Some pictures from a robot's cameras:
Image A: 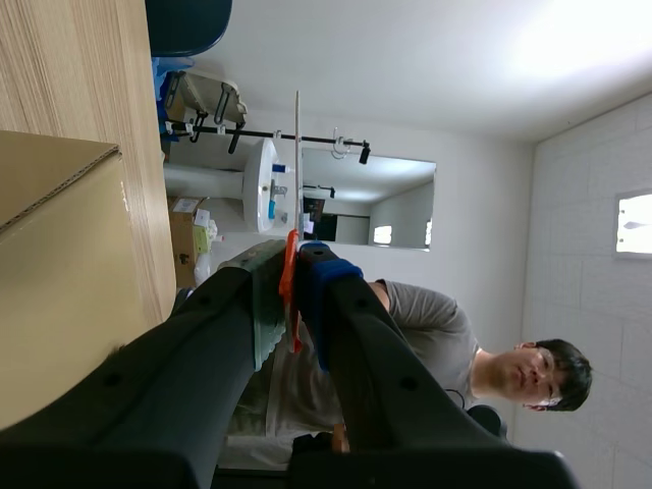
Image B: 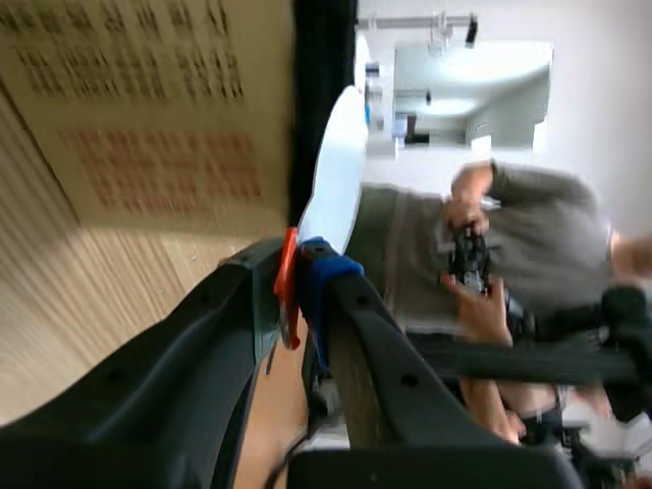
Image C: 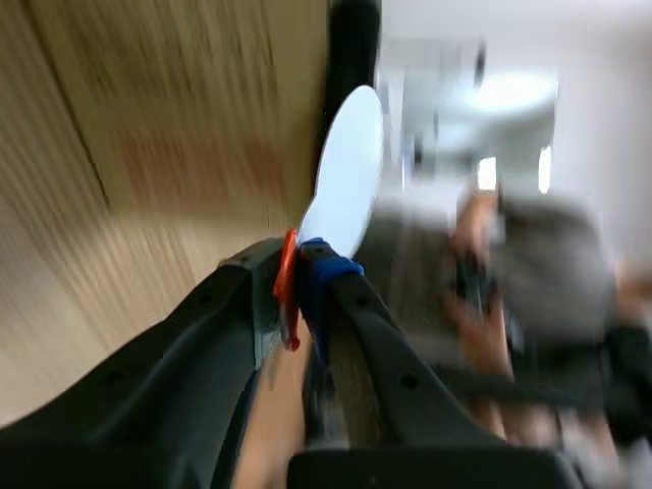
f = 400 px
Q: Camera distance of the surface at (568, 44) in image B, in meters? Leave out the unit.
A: 2.11
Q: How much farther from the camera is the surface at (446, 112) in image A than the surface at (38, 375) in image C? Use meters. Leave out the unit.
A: 2.04
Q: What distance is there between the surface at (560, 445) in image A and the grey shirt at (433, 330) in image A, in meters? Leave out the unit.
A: 1.77
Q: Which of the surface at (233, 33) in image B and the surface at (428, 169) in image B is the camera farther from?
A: surface at (428, 169) in image B
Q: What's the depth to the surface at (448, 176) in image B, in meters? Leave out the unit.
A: 2.42
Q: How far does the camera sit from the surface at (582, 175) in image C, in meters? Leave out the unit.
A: 2.22
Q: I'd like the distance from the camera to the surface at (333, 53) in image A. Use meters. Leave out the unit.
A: 1.72
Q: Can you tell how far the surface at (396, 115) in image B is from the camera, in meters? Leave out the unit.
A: 2.48
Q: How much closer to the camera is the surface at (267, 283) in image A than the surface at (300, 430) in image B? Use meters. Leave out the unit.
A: 0.59
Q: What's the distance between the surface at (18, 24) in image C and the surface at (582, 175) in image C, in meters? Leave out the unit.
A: 2.59
